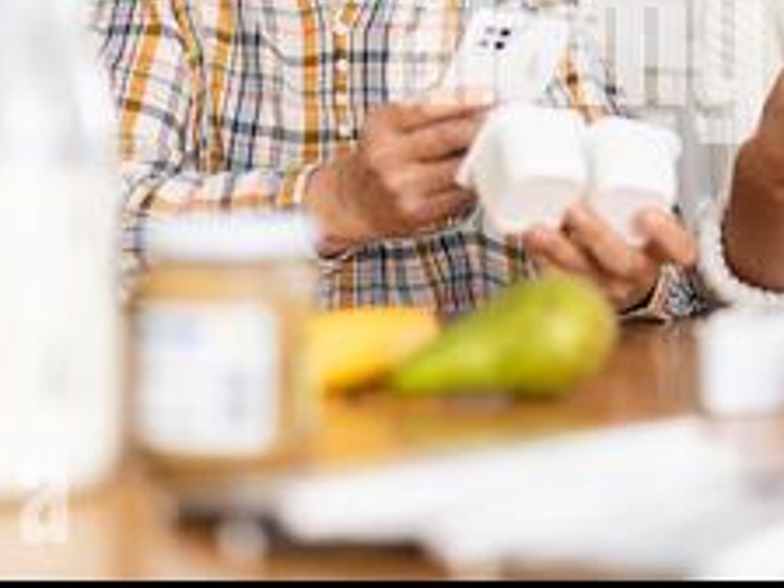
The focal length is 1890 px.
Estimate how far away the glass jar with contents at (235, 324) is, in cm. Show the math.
Opposite edges: (224, 211), (224, 467)
Physical size ≈ 9.8 cm
Size in pixels = 467 - 211 = 256 px
Depth = focal length · physical size / size in pixels = 1890 · 9.8 / 256 = 72.4 cm
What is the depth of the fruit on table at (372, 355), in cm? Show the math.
Opposite edges: (305, 340), (438, 330)
Physical size ≈ 6.9 cm
Size in pixels = √((438 - 305)² + (340 - 330)²) = 133 px
Depth = focal length · physical size / size in pixels = 1890 · 6.9 / 133 = 98.1 cm
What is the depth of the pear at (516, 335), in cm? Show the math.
Opposite edges: (403, 394), (588, 282)
Physical size ≈ 10.8 cm
Size in pixels = √((588 - 403)² + (394 - 282)²) = 216 px
Depth = focal length · physical size / size in pixels = 1890 · 10.8 / 216 = 94.5 cm
